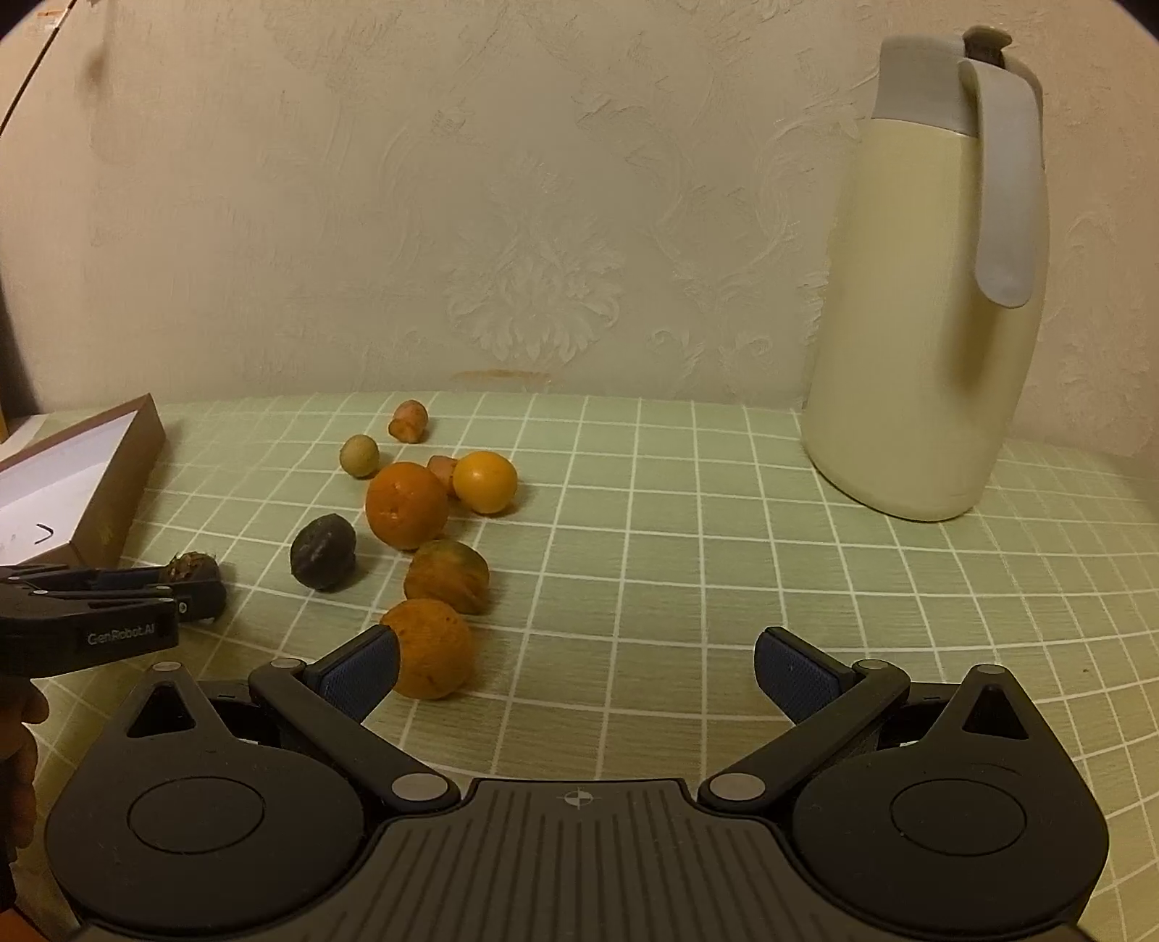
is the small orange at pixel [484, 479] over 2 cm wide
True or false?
true
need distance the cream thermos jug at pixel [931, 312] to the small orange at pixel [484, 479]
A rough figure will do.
24 cm
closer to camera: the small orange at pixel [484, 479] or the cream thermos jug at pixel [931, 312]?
the cream thermos jug
